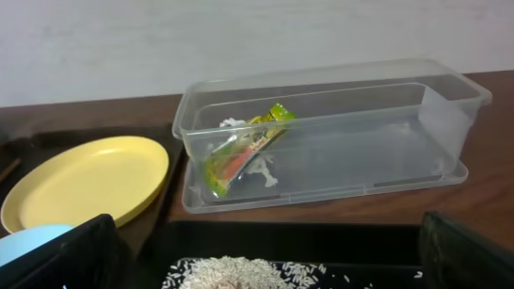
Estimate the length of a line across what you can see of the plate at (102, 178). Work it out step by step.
Real size ≈ 18.4 cm
Opposite edges: (14, 187), (163, 179)
Size in pixels = √((163 − 14)² + (187 − 179)²) = 149 px
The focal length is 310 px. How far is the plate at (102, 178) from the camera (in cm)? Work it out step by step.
Depth = focal length × real size ÷ size in pixels = 310 × 18.4 ÷ 149 = 38.3 cm
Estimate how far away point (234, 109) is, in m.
0.39
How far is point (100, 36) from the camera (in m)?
0.57
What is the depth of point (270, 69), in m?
0.59
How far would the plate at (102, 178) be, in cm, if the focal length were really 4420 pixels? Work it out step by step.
Depth = focal length × real size ÷ size in pixels = 4420 × 18.4 ÷ 149 = 545.8 cm
